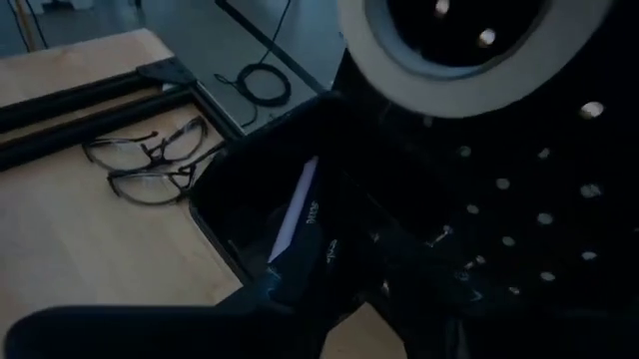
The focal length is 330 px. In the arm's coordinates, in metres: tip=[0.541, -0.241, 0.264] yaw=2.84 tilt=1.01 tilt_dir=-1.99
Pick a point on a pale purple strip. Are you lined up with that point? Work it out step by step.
Pale purple strip: pixel (287, 229)
Where the gripper would land if lowered vertically: (283, 358)
Error right in the picture ~ -0.019 m
Error up in the picture ~ 0.031 m
Picture right, in the arm's axes = (cos(yaw), sin(yaw)) = (cos(2.84), sin(2.84)) = (-0.955, 0.297)
Picture up, in the arm's axes = (-sin(yaw), cos(yaw)) = (-0.297, -0.955)
Move = error right * picture right + error up * picture up = -0.019 * (-0.955, 0.297) + 0.031 * (-0.297, -0.955) = (0.009, -0.035) m
Goal = tip + move = (0.541, -0.241) + (0.009, -0.035) = (0.550, -0.276) m
Distance to move = sqrt(0.009**2 + (-0.035)**2) = 0.036 m
Lined up (within 0.02 m)? 0.036 >= 0.02, so no
